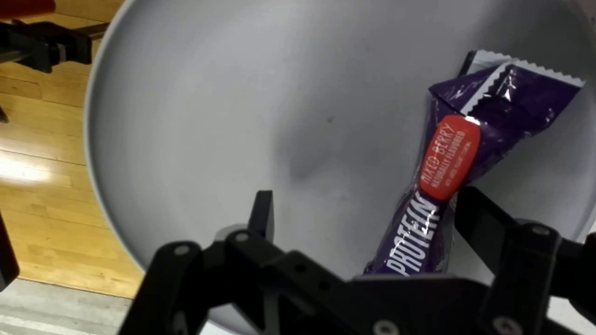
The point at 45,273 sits 155 centimeters from the camera.
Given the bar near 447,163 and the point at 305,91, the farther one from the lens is the point at 305,91.
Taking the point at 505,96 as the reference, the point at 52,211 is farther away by 124 centimeters.
